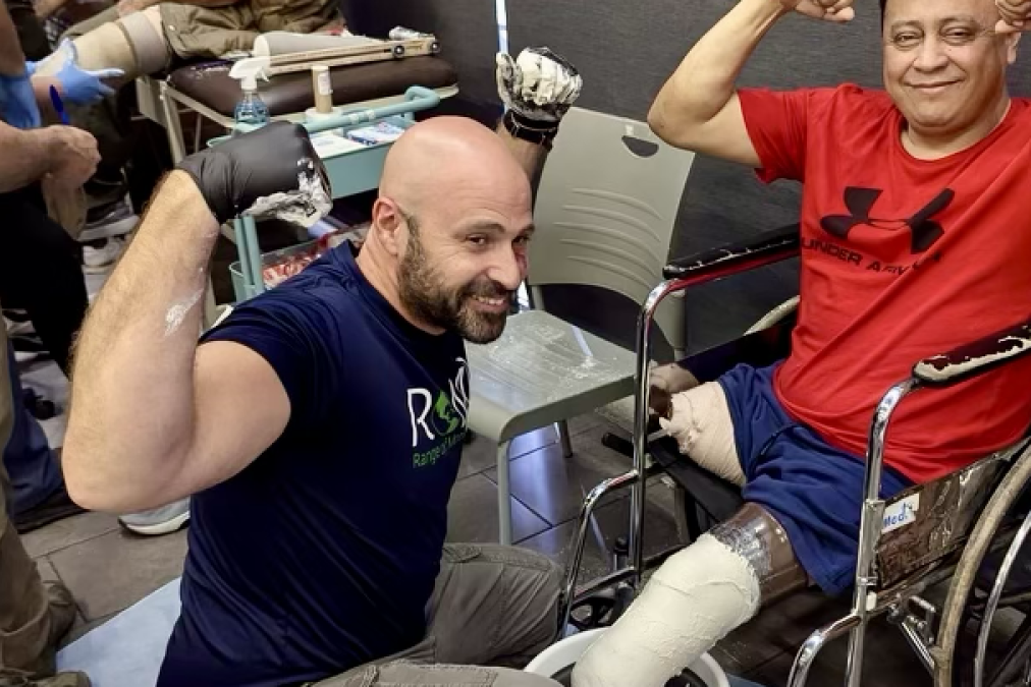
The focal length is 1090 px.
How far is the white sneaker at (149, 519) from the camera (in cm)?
251.2
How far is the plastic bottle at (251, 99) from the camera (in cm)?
252.3
